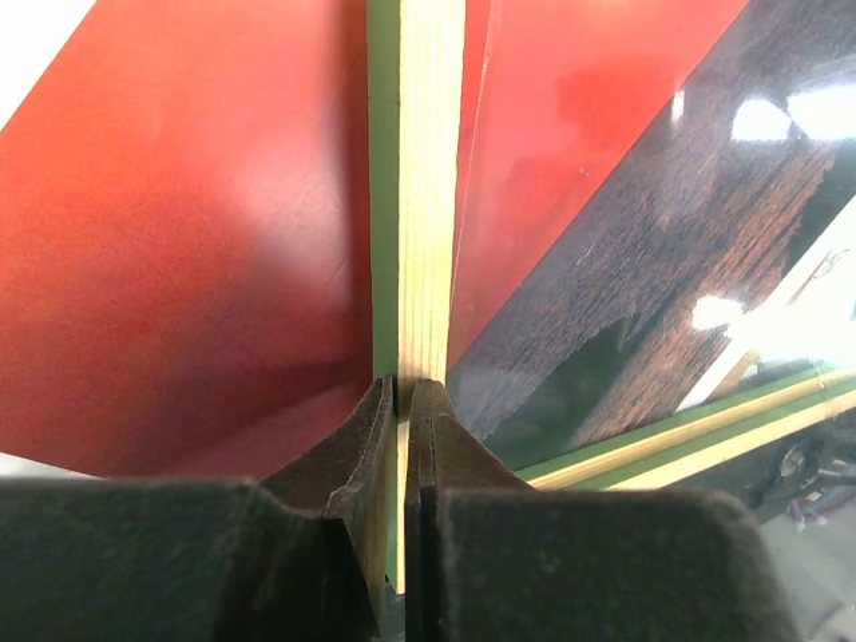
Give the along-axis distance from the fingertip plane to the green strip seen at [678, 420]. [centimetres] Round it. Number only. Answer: 5
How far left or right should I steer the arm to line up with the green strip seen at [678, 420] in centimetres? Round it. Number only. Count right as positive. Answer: +13
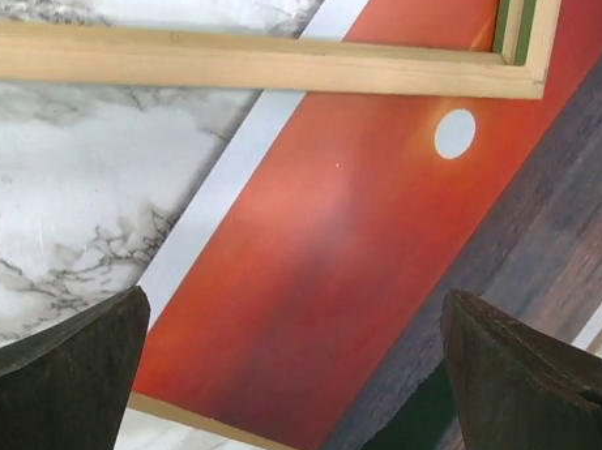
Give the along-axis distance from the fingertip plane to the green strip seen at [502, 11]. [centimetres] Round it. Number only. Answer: 16
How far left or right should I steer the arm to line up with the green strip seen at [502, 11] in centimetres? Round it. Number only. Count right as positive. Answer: +10
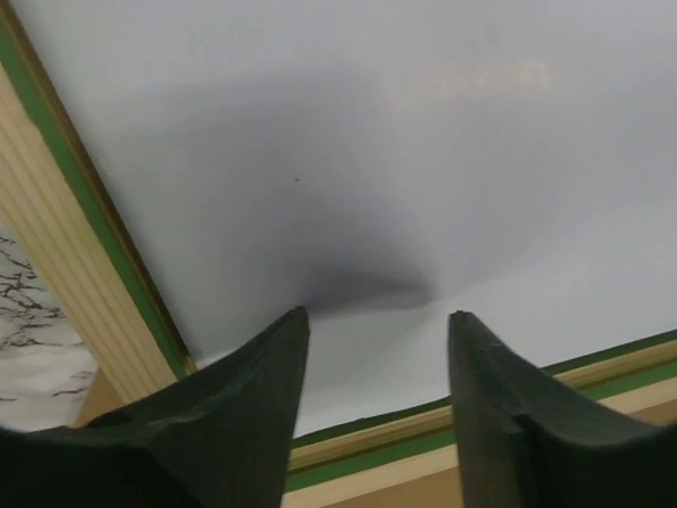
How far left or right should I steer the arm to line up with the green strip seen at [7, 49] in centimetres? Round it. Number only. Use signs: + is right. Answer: -6
